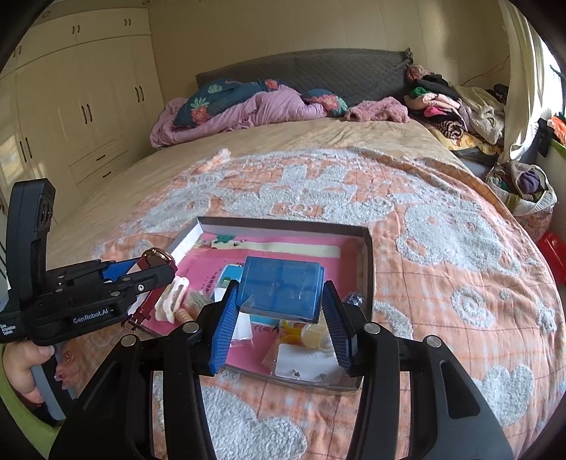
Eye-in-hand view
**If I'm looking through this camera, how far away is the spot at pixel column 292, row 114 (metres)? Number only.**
1.281

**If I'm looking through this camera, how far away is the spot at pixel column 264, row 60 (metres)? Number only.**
1.602

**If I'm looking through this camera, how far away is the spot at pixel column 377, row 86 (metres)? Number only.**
1.409

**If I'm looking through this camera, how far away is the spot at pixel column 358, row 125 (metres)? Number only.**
1.034

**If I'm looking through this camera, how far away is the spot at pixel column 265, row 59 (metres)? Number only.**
1.603

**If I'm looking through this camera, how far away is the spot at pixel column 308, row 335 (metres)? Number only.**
0.167

